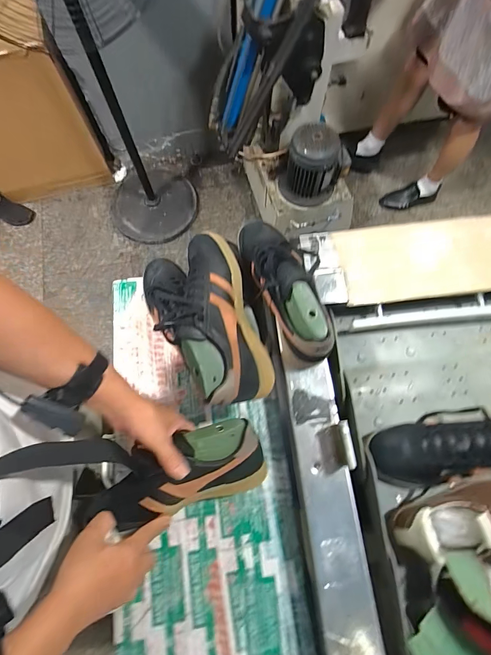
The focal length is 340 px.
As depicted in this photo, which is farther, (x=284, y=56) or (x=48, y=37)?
(x=48, y=37)

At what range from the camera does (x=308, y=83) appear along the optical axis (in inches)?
40.62

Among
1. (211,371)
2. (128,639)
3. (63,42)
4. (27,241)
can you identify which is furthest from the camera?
(27,241)

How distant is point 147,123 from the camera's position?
1460 mm

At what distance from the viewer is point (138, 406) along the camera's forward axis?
0.471m

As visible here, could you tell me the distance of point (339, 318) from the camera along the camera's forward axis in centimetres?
69.5

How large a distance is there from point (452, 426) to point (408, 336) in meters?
0.193

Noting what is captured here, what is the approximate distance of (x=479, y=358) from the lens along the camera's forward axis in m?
0.666

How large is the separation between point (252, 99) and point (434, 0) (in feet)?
2.069

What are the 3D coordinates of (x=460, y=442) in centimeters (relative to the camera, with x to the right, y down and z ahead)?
(32.5, 17.3, 51.4)

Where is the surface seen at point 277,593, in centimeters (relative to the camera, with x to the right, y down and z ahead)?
(5.2, 43.6, 55.7)

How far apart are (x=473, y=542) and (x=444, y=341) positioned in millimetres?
350

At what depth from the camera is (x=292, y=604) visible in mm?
553

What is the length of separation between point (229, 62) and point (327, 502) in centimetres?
120.5

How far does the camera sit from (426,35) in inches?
43.32

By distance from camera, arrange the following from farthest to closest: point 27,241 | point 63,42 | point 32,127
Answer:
point 27,241, point 32,127, point 63,42

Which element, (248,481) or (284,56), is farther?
(284,56)

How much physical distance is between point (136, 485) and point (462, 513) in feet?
1.635

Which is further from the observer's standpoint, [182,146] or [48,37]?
[182,146]

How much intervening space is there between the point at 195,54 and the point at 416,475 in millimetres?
1380

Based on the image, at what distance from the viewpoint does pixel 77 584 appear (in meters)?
0.377

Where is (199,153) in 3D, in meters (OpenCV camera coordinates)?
(-0.222, -0.848, 1.658)

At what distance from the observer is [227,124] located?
1160 millimetres
